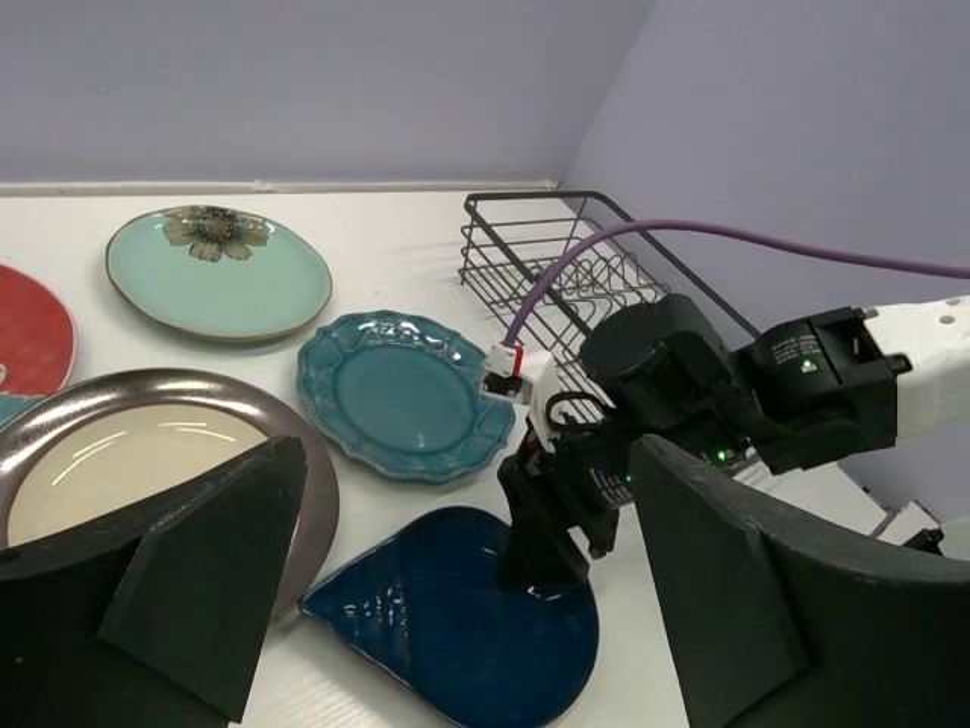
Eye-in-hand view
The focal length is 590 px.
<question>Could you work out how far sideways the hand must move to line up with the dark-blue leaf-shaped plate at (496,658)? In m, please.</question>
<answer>right 0.011 metres</answer>
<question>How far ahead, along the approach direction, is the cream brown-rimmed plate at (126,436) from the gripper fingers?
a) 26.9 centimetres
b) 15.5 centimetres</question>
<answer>b)</answer>
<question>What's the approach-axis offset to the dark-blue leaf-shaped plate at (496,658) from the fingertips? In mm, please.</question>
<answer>19 millimetres</answer>
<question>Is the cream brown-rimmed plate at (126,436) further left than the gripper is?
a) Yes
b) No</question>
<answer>a)</answer>
